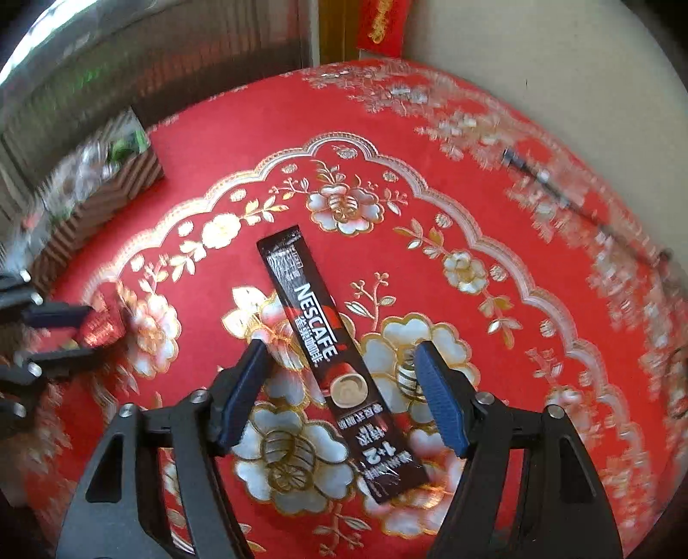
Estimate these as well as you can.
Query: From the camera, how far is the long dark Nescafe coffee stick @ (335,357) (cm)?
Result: around 11.3 centimeters
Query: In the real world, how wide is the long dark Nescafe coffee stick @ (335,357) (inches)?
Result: around 0.9 inches
